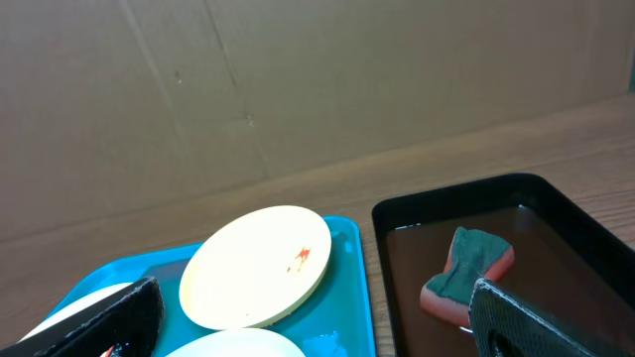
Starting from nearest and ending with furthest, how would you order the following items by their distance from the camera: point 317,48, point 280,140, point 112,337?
point 112,337
point 317,48
point 280,140

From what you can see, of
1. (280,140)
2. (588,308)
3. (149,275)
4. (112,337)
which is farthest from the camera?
(280,140)

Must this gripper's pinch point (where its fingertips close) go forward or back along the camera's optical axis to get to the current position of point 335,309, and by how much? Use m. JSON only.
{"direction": "forward", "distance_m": 0.220}

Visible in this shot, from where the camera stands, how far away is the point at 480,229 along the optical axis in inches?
13.98

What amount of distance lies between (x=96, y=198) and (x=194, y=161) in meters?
0.260

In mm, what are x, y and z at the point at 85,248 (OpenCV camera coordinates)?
(-436, 136, 607)

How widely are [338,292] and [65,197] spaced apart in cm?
70.1

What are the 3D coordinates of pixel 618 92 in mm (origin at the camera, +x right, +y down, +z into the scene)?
(526, -146, 553)

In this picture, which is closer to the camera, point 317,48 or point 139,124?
point 317,48

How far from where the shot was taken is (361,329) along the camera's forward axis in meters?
0.286

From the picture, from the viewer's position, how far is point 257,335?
286 millimetres

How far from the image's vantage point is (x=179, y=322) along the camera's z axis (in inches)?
14.08

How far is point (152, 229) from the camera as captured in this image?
23.64 inches

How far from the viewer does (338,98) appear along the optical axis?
0.586m

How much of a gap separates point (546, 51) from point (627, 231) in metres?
0.358

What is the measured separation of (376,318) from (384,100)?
1.312 ft

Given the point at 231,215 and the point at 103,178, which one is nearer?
the point at 231,215

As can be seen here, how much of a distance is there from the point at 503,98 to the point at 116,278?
0.701m

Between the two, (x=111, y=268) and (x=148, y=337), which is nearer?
(x=148, y=337)

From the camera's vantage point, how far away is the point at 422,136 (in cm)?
60.6

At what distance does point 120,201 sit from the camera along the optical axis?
0.710 metres

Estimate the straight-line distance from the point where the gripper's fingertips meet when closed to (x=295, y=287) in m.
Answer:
0.267

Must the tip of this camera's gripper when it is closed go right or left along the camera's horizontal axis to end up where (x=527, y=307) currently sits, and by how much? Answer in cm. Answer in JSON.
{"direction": "right", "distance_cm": 5.1}

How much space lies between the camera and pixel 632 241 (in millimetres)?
293

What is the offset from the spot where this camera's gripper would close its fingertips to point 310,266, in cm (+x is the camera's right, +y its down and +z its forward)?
(-0.5, 6.6, 27.1)

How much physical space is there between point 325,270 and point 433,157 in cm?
30.9

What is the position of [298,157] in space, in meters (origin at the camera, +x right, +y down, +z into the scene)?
(-0.033, -0.040, 0.639)
